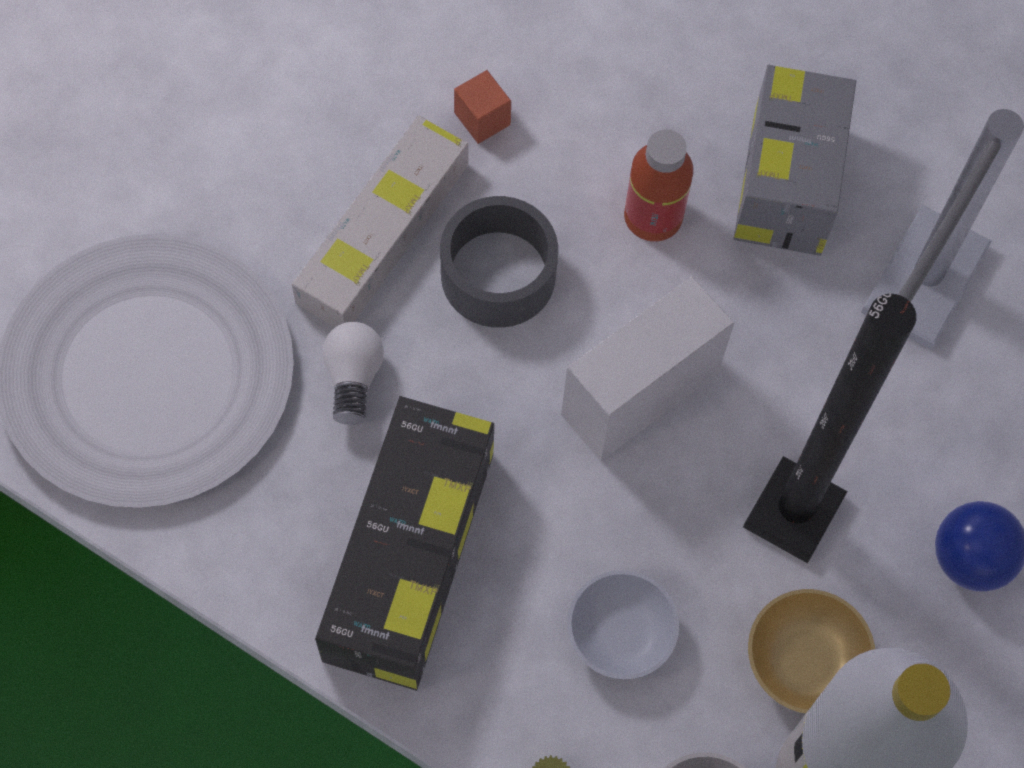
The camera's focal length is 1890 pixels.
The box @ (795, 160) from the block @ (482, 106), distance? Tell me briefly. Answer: roughly 0.25 m
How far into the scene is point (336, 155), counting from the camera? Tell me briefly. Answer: Its depth is about 1.55 m.
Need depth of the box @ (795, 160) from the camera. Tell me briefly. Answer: 1.47 m from the camera.
